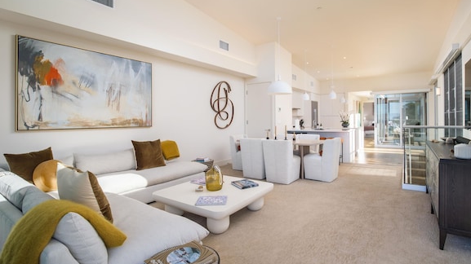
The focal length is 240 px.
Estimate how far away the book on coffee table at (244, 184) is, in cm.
322.9
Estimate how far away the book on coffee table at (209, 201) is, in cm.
263.4
